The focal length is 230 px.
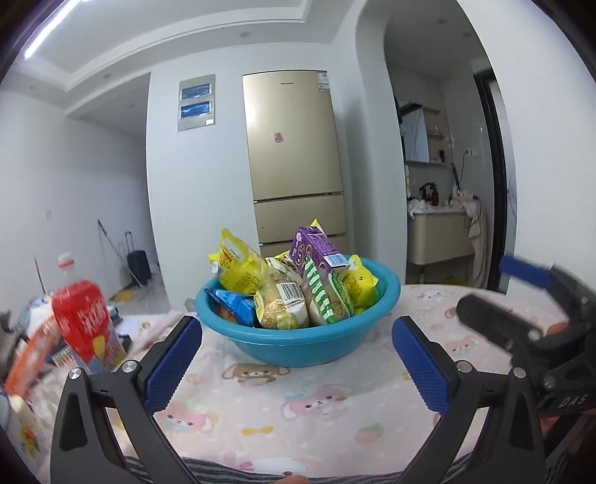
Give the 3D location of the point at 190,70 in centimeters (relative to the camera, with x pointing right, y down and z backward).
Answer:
(-95.5, -160.3, -138.9)

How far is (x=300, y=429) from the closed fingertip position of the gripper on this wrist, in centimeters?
18.0

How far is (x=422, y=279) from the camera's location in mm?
2023

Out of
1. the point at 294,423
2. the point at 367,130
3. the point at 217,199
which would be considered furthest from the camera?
the point at 217,199

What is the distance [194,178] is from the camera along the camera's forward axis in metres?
1.654

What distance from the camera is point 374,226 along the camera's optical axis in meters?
1.535

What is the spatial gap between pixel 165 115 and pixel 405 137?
7.437 feet

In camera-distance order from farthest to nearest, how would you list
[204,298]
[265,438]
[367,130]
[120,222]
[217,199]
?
[120,222]
[217,199]
[367,130]
[204,298]
[265,438]

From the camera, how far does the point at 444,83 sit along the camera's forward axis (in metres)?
1.591

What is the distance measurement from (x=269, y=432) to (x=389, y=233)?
1.495 meters

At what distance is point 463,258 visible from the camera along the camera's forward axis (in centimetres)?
195.9

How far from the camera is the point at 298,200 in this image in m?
1.296

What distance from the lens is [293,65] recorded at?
152.7 centimetres

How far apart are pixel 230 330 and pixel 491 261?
92.00 inches

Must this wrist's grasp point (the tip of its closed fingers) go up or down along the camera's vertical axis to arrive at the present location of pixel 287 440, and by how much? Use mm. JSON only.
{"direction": "down", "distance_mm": 170}

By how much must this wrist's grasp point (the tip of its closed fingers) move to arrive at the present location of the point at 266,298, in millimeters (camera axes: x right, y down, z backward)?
(-39, 26, -157)

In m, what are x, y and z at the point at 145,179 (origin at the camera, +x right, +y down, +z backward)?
(-2.671, -1.262, -3.231)

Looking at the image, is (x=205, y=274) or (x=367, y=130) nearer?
(x=367, y=130)

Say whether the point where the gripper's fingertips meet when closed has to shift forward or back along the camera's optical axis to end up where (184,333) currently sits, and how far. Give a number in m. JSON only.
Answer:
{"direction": "back", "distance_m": 0.040}

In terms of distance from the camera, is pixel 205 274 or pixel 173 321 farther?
pixel 205 274

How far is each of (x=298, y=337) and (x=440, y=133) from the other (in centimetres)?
249.7

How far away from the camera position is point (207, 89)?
1470mm

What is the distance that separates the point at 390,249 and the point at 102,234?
3300 mm

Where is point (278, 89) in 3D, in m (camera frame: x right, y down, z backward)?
(-0.114, -0.965, -1.121)

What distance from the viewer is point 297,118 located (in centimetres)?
118.2

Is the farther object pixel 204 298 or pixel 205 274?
pixel 205 274

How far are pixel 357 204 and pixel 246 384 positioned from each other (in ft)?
5.507
